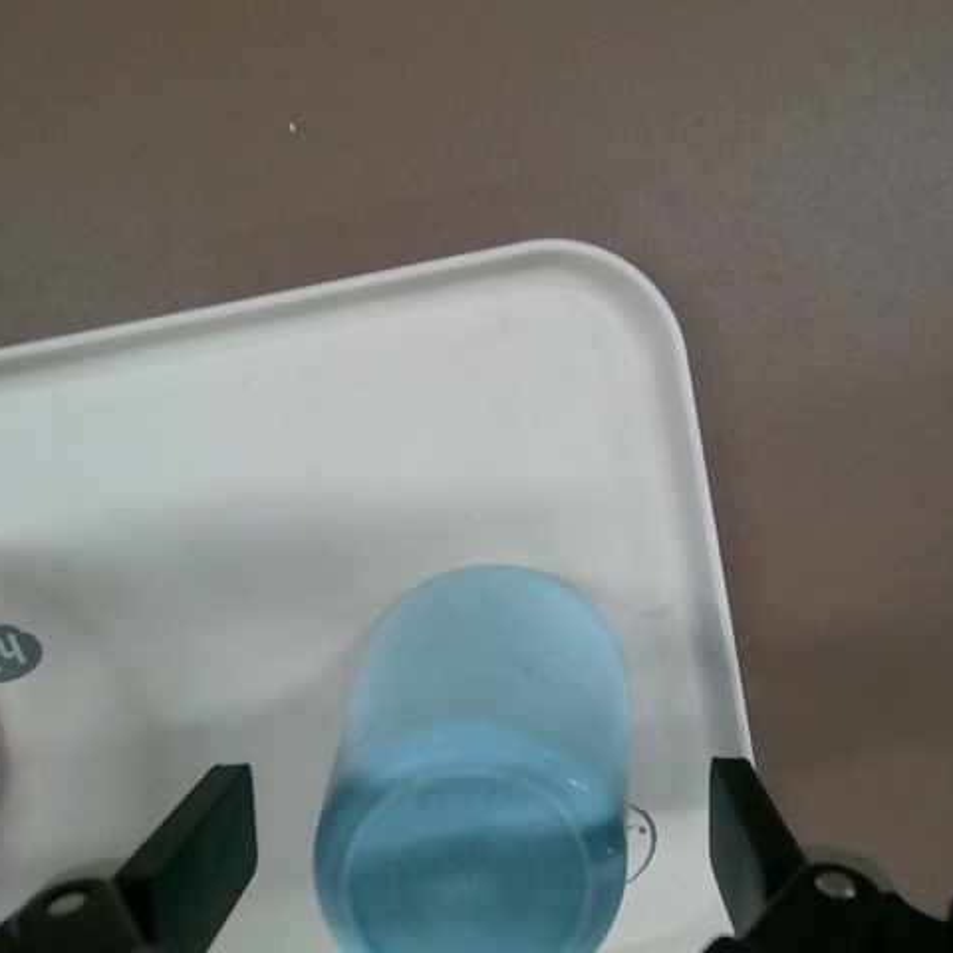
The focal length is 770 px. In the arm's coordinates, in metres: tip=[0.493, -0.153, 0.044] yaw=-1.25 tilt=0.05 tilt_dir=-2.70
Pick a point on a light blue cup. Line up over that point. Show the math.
Light blue cup: at (473, 818)
Where the gripper would land: (486, 776)
Offset right in the picture ≈ 0.000 m
Offset up in the picture ≈ 0.012 m, after correcting for the viewing angle (in raw pixels, the point is below the landing spot)
Picture right, in the arm's axes = (cos(yaw), sin(yaw)) = (cos(-1.25), sin(-1.25)) = (0.315, -0.949)
Picture up, in the arm's axes = (-sin(yaw), cos(yaw)) = (0.949, 0.315)
Move = offset right * picture right + offset up * picture up = 0.000 * (0.315, -0.949) + 0.012 * (0.949, 0.315) = (0.011, 0.004) m
Goal = tip + move = (0.493, -0.153) + (0.011, 0.004) = (0.504, -0.149) m
Distance to move = sqrt(0.011^2 + 0.004^2) = 0.012 m
Lined up already (within 0.02 m)? 0.012 < 0.02, so yes
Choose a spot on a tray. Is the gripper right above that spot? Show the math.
Tray: at (163, 521)
Where the gripper would land: (486, 776)
Offset right in the picture ≈ -0.089 m
Offset up in the picture ≈ 0.047 m
Picture right, in the arm's axes = (cos(yaw), sin(yaw)) = (cos(-1.25), sin(-1.25)) = (0.315, -0.949)
Picture up, in the arm's axes = (-sin(yaw), cos(yaw)) = (0.949, 0.315)
Move = offset right * picture right + offset up * picture up = -0.089 * (0.315, -0.949) + 0.047 * (0.949, 0.315) = (0.017, 0.099) m
Goal = tip + move = (0.493, -0.153) + (0.017, 0.099) = (0.510, -0.054) m
Distance to move = sqrt(0.017^2 + 0.099^2) = 0.100 m
Lined up (within 0.02 m)? 0.100 >= 0.02, so no
